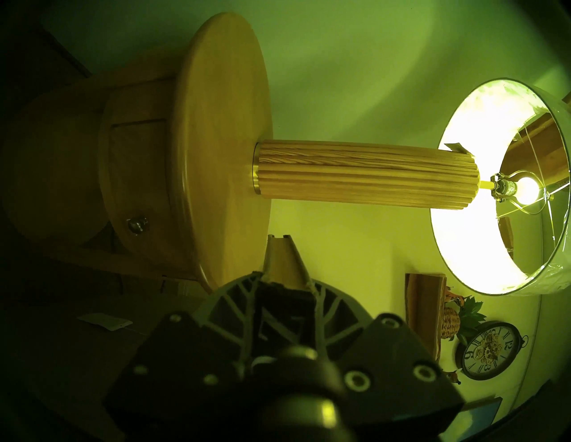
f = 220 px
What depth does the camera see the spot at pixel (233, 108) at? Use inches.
11.0

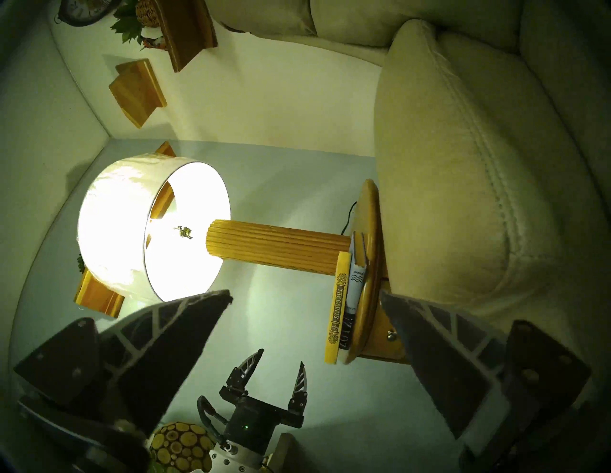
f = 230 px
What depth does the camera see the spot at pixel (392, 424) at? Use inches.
28.0

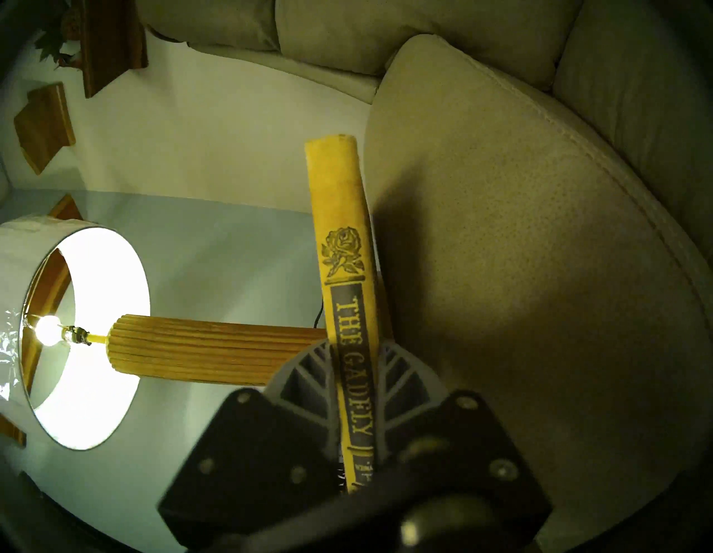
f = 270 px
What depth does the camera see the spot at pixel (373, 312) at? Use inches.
4.9

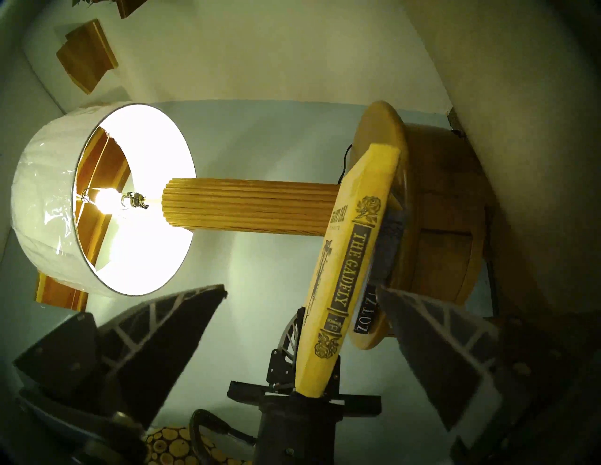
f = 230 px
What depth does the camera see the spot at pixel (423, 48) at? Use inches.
32.4

